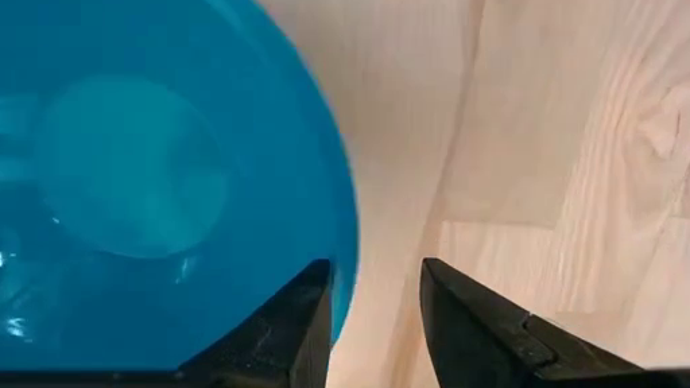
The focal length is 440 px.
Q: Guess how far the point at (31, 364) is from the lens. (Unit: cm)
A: 15.5 centimetres.
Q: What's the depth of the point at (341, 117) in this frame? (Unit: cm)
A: 16.3 centimetres.
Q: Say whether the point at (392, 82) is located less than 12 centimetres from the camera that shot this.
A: No.
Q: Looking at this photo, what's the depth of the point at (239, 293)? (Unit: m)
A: 0.160 metres.
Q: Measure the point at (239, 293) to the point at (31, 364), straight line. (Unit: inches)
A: 3.1 inches.
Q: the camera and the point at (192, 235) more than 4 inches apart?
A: Yes.
